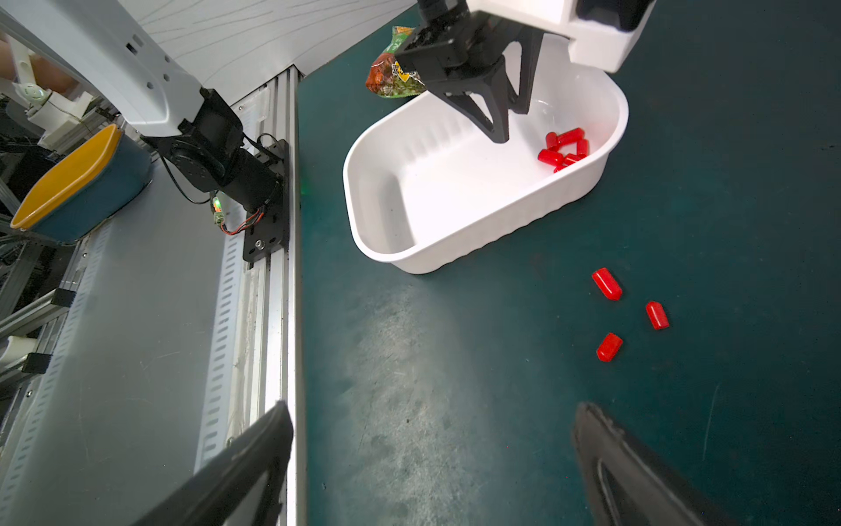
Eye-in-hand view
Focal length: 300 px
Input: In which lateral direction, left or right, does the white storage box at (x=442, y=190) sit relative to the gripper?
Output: Right.
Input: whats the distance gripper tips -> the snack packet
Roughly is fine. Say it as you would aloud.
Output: Four hundred nineteen millimetres.
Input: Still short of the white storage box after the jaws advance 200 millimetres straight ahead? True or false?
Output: True.
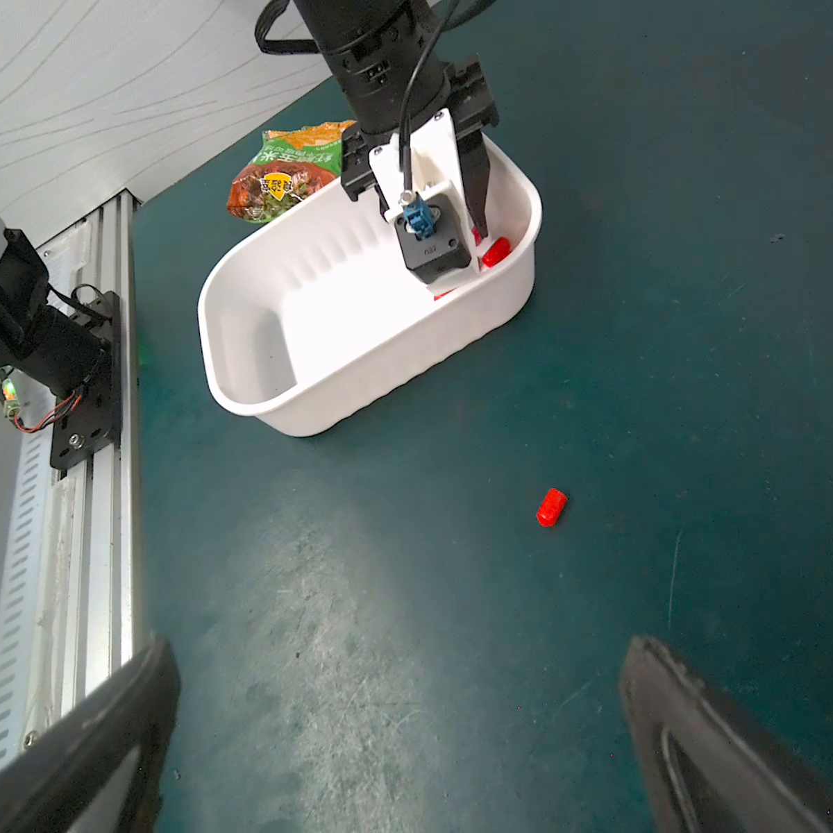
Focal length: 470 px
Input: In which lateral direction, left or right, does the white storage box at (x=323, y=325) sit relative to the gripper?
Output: Left.
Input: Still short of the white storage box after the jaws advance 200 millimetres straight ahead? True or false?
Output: True.
